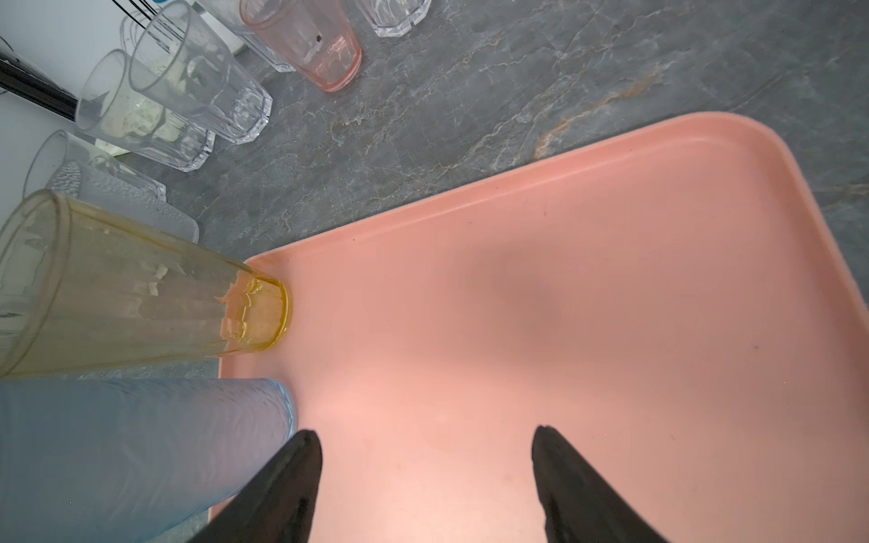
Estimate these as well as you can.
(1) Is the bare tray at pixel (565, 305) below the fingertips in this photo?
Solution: no
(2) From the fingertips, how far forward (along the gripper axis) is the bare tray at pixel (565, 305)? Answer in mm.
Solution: 85 mm
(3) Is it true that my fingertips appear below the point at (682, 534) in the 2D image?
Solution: no
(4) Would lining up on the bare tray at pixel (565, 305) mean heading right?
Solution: yes
